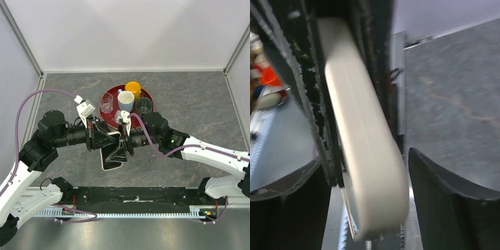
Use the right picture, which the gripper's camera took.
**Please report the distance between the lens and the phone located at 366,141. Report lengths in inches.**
approximately 1.8 inches

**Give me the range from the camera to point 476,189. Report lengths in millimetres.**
approximately 77 millimetres

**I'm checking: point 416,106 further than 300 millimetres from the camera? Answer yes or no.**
yes

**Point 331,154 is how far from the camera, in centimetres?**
approximately 6.7 centimetres

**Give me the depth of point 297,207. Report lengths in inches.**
approximately 3.0 inches

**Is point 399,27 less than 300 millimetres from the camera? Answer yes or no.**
no

